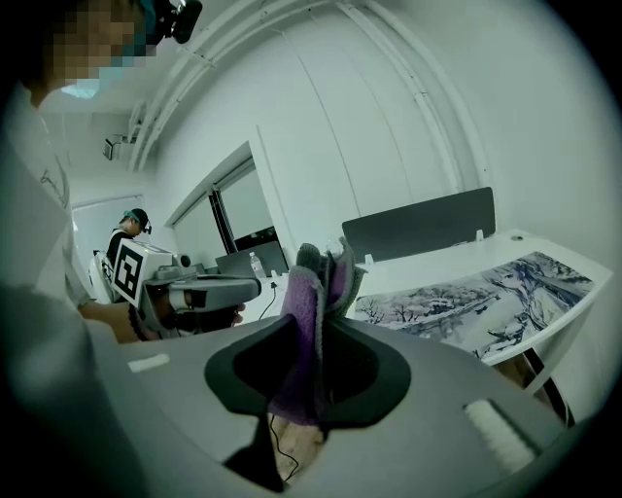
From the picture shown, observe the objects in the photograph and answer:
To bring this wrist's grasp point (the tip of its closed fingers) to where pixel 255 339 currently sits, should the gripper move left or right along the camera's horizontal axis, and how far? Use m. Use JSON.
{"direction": "left", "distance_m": 0.021}

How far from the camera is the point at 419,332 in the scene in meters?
0.27

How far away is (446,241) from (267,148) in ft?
3.94

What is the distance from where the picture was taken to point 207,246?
1.63 metres

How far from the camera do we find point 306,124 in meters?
0.76

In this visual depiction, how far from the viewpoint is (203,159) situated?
1.12m

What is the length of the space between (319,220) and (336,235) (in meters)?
0.14

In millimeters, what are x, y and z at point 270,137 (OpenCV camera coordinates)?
(-274, -721, 860)

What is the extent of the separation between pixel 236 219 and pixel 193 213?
32.14 inches

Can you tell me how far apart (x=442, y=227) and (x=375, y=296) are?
0.48m

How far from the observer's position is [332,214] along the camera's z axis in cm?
86.1

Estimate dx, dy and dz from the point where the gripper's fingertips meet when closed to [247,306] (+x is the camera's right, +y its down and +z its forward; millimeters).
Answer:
(-320, 276, 581)

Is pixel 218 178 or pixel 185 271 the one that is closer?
pixel 185 271

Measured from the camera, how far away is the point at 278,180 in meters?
0.92

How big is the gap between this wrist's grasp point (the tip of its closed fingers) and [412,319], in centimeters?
38.1

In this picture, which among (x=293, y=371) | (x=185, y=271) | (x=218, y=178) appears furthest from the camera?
(x=218, y=178)

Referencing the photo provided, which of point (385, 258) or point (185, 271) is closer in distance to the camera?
point (185, 271)

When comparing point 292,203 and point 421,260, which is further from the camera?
point 292,203

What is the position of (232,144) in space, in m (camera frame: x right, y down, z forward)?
(-0.629, -0.797, 0.972)

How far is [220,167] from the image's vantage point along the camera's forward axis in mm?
1109

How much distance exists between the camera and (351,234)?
73.5 centimetres

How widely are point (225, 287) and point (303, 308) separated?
0.326 ft

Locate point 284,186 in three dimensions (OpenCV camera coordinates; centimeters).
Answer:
(-17.4, -37.4, 92.2)

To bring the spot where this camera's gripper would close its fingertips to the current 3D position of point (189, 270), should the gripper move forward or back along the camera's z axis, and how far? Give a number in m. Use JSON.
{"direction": "forward", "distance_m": 0.073}

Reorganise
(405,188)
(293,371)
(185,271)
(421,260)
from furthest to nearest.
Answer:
(405,188) > (421,260) > (185,271) > (293,371)

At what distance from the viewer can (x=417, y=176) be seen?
25.31 inches

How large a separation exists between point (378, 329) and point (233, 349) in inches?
3.08
